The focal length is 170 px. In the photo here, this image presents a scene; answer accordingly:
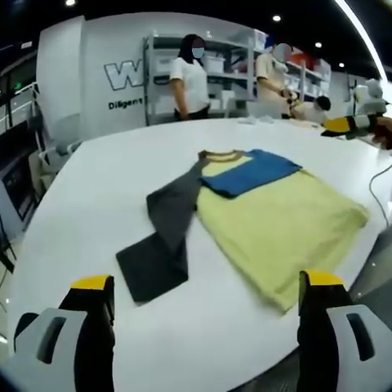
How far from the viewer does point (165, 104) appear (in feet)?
6.564

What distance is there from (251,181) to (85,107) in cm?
265.7

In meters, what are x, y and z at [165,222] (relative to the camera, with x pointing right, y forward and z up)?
(-0.048, 0.269, -0.042)

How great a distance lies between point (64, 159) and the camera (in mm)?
1681

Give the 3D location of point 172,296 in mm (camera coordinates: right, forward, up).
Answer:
(-27, 170, -113)

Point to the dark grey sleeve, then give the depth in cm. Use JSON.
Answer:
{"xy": [159, 237], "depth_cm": 24.4}

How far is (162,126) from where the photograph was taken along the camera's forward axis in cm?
100.0

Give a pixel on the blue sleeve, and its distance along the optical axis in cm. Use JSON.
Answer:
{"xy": [253, 170], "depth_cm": 41.6}

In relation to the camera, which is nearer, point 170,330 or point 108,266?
point 170,330

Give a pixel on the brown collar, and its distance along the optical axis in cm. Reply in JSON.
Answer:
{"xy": [222, 156], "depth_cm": 50.5}

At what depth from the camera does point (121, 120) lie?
228.5 cm

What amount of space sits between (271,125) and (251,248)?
1113 mm

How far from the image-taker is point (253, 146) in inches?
24.05

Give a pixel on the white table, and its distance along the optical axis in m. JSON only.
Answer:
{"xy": [94, 188], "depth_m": 0.386}

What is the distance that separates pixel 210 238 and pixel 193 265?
53 millimetres

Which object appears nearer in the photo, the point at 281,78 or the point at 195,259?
the point at 195,259

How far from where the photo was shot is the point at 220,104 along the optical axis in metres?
2.280

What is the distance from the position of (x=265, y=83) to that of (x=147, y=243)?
170.8cm

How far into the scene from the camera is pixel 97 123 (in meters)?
2.128

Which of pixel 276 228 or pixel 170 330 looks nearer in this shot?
pixel 170 330

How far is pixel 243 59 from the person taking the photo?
2286 mm

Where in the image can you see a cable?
(371,184)
